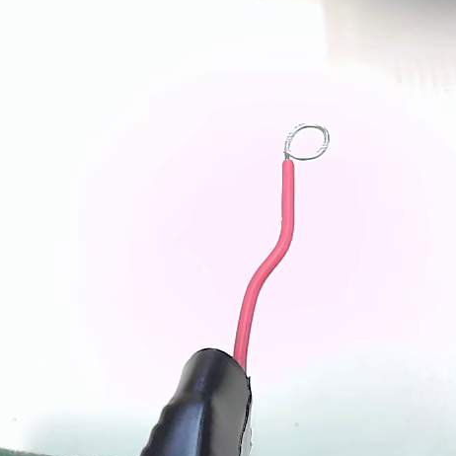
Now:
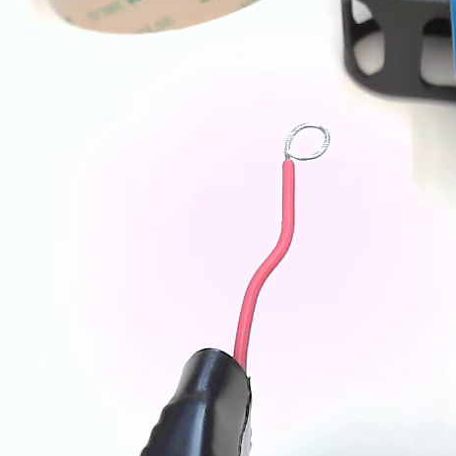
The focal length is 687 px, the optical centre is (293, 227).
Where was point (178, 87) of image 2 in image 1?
[77, 9]
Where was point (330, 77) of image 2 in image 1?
out of view
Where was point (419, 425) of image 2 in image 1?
[360, 345]
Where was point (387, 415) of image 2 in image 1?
[320, 335]
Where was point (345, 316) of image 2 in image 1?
[263, 225]
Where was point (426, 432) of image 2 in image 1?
[369, 353]
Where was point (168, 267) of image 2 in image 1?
[68, 193]
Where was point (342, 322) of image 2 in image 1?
[260, 232]
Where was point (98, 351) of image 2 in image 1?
out of view
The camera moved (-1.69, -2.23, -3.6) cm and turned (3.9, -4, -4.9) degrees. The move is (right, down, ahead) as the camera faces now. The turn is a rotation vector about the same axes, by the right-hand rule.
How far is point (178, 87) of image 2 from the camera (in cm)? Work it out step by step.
Match in image 1: (77, 9)
Lens distortion: too large to triangulate
Depth by eye: about 38.6 cm
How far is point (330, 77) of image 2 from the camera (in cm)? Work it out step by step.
Match in image 1: out of view, so can't triangulate
Depth by eye: about 37.7 cm
